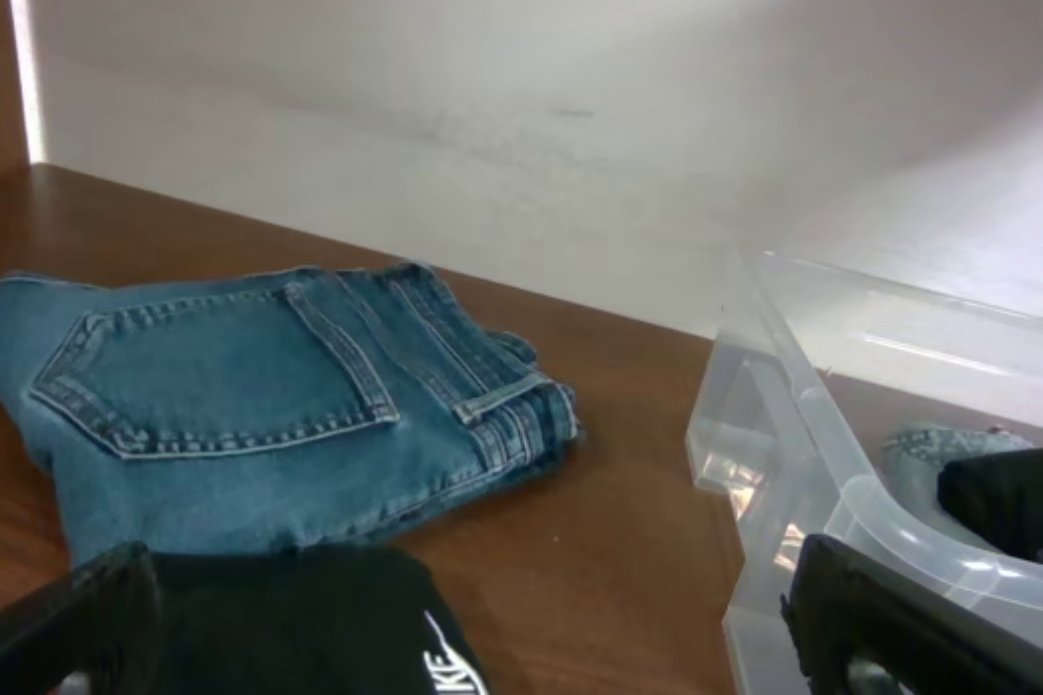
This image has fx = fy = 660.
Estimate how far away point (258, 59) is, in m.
0.592
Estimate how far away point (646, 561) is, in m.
0.351
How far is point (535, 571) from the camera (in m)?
0.329
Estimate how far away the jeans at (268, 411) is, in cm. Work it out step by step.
Actual size: about 26.5 cm
Edges: (12, 418), (571, 404)
Apparent size = sqrt((571 - 12)^2 + (418 - 404)^2) = 559 px
Distance = focal length * actual size / apparent size = 660 * 26.5 / 559 = 31.3 cm
